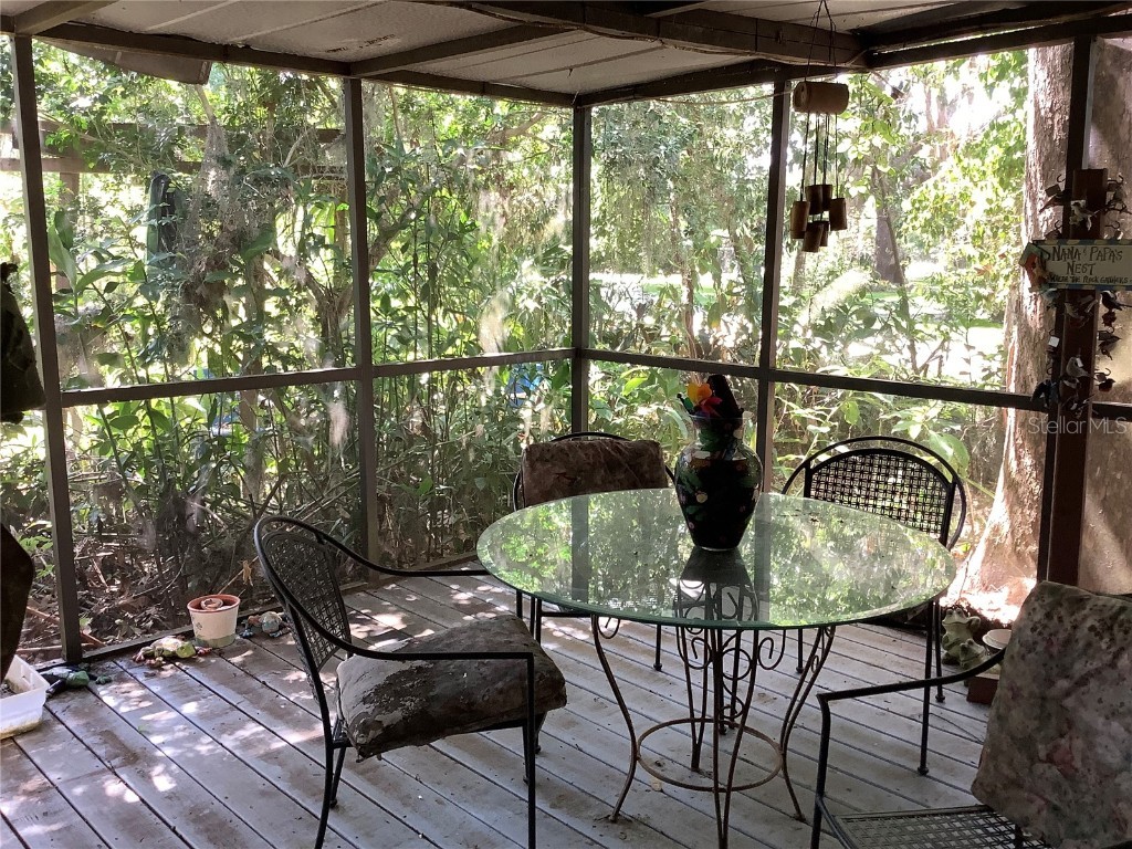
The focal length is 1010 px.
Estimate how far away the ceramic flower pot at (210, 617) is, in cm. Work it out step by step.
Opposite edges: (213, 594), (213, 648)
Real span ≈ 19.8 cm
Apparent span = 648 − 594 = 54 px
Depth = focal length × real span ÷ apparent span = 1010 × 19.8 ÷ 54 = 370.3 cm
